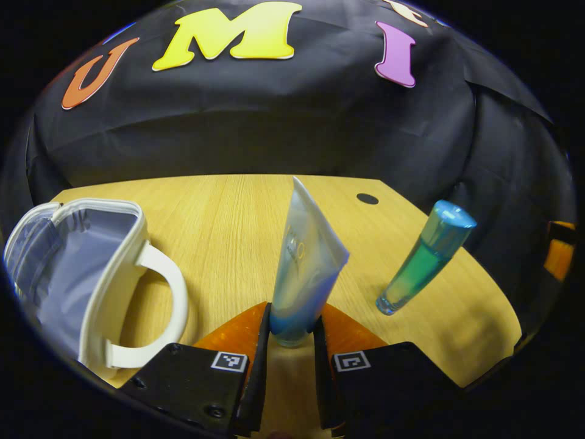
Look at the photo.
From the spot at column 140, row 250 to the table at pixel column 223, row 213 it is 6.7 inches.
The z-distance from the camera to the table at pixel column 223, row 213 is 12.2 inches.
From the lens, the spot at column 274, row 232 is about 11.0 inches away.
